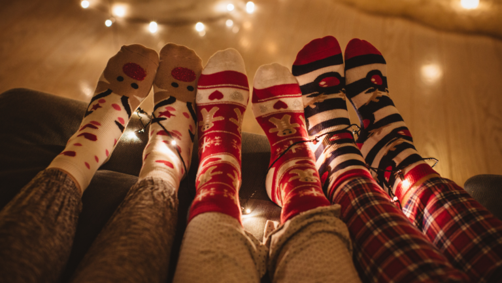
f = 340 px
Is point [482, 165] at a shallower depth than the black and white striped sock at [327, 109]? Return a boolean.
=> False
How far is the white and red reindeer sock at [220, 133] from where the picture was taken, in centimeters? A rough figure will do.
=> Roughly 57 centimeters from the viewpoint.
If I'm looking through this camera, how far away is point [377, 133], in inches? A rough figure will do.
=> Close to 24 inches.
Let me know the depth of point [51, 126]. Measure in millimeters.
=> I'd estimate 542 millimeters.
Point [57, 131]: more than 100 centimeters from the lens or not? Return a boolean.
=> False
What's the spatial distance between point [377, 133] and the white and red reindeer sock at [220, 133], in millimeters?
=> That's roughly 283 millimeters.
